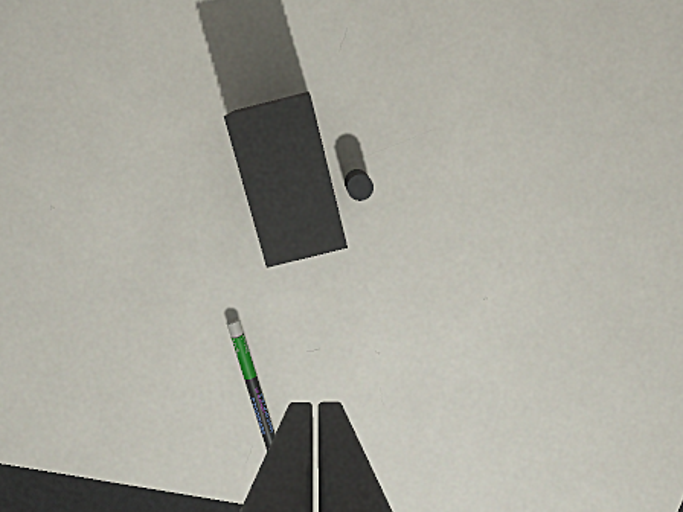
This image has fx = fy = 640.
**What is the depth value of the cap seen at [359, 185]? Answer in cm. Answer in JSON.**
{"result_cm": 43.6}

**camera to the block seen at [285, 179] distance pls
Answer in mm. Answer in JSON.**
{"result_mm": 389}

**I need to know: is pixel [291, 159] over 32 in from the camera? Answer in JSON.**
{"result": false}

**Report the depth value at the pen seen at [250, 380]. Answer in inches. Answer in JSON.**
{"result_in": 19.2}

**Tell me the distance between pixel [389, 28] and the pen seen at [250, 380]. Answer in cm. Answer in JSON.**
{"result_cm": 27.4}

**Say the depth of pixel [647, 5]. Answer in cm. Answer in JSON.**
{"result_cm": 44.3}

